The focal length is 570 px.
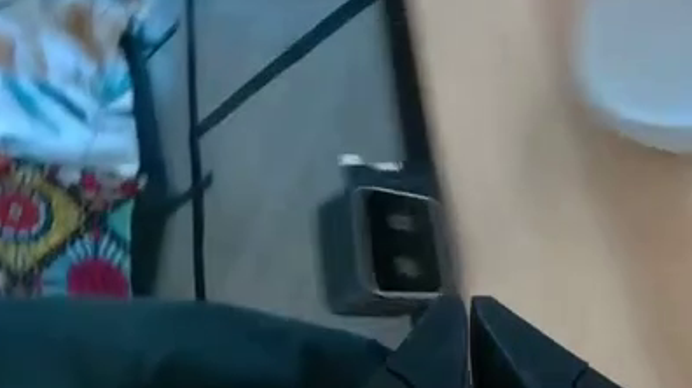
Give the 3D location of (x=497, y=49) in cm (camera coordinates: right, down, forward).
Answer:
(6.5, -6.1, 23.9)

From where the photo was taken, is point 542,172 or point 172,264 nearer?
point 542,172

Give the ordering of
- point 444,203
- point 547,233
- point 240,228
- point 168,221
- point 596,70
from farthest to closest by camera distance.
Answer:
point 168,221 > point 240,228 > point 444,203 > point 547,233 > point 596,70

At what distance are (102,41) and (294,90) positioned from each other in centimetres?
115.9

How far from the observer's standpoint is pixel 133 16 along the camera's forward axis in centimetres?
271.8

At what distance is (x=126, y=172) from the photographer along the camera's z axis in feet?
7.294

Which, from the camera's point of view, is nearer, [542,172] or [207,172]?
[542,172]

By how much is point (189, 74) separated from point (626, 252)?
7.751ft

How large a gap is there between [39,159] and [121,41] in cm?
83.4

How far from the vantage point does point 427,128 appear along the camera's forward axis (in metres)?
0.261

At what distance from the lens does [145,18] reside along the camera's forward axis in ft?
9.129

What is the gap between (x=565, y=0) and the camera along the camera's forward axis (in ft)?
0.712

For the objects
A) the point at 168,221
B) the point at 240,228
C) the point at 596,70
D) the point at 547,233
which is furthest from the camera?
the point at 168,221

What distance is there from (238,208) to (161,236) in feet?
1.659

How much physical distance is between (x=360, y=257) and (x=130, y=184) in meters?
2.113

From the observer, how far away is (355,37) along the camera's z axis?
1614 millimetres

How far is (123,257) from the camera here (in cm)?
200.1

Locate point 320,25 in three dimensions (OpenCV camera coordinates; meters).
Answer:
(-0.068, -0.502, 1.756)

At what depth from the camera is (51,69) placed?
2.307m

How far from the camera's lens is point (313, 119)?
1.694m

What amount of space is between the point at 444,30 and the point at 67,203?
1.960 metres

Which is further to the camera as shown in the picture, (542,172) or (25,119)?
(25,119)

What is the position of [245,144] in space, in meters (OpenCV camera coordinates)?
(-0.322, -0.162, 1.955)
